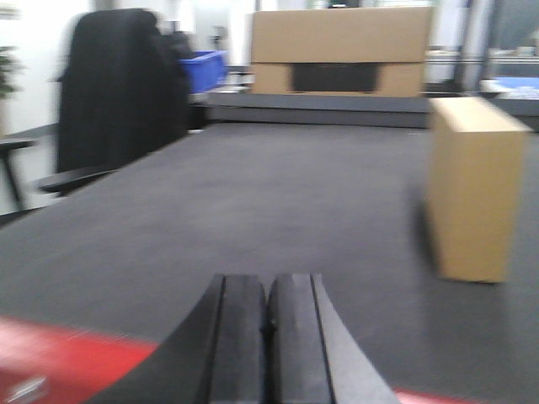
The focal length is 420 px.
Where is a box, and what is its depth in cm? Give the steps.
Location: (349, 50)
Endpoints: (252, 51), (424, 51)
Size in the image = 424 - 252 = 172 px
True size ≈ 46.8 cm
Depth = focal length * true size / size in the image = 420 * 46.8 / 172 = 114.3 cm
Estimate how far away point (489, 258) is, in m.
0.402
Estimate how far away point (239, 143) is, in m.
0.974
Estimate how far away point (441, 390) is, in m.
0.292
